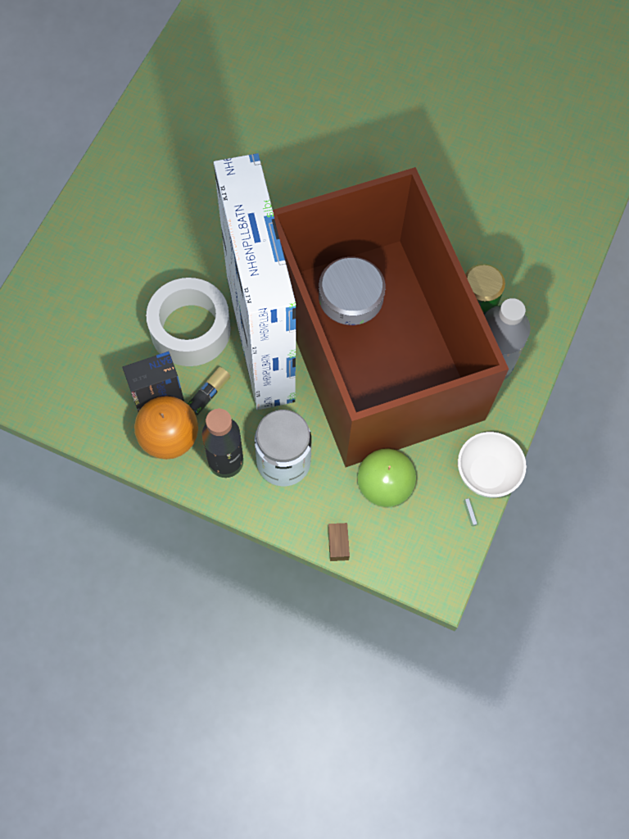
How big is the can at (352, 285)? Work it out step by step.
Physical size ≈ 8.8 cm
Opposite edges: (352, 257), (352, 324)
Apparent size = 324 - 257 = 67 px
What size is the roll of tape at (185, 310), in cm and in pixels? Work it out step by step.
Physical size ≈ 11.9 cm
Opposite edges: (178, 279), (199, 364)
Apparent size = sqrt((199 - 178)^2 + (364 - 279)^2) = 88 px
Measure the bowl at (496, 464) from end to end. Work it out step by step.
Physical size ≈ 8.6 cm
Opposite edges: (458, 464), (525, 464)
Apparent size = 525 - 458 = 67 px
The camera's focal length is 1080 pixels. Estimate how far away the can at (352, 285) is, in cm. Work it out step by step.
Depth = focal length * physical size / apparent size = 1080 * 8.8 / 67 = 141.9 cm
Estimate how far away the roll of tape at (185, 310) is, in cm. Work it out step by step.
Depth = focal length * physical size / apparent size = 1080 * 11.9 / 88 = 146.0 cm
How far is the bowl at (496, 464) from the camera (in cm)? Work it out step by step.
Depth = focal length * physical size / apparent size = 1080 * 8.6 / 67 = 138.6 cm
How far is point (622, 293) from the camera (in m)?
2.491
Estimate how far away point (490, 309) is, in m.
1.384
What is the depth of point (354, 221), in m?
1.445
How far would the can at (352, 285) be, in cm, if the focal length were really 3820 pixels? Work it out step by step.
Depth = focal length * physical size / apparent size = 3820 * 8.8 / 67 = 501.7 cm
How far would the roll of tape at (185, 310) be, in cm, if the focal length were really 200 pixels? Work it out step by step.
Depth = focal length * physical size / apparent size = 200 * 11.9 / 88 = 27.0 cm
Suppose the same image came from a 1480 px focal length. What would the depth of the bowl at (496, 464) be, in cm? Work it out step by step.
Depth = focal length * physical size / apparent size = 1480 * 8.6 / 67 = 190.0 cm
